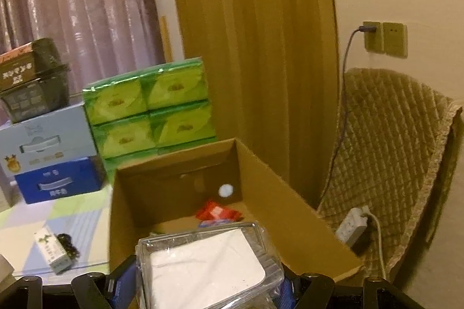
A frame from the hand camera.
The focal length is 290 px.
Operator: Listing the white insert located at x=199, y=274 and the power strip by position from left to right, someone accidentally reversed the order. Which ended up last, the white insert or the power strip?
Robot: The white insert
Operator: If the white insert were set centered on the cardboard box located at x=59, y=136, would some of the cardboard box located at x=59, y=136 still show around it when seen from above?
Robot: Yes
Operator: On a crowded shelf, which would be harder to squeeze into a gap, the cardboard box located at x=59, y=136 or the white insert?
Robot: The cardboard box
Operator: So that the arms' paths don't cross, which object should the right-hand arm in the image handle, the power strip or the white insert?
Robot: The power strip
Operator: If this photo were printed on thin paper and viewed from the front, which side would the cardboard box located at x=59, y=136 be on, right or left?
Robot: Left
Operator: Would swinging the camera right bring the small container located at x=46, y=94 closer to the middle of the image?
Robot: No
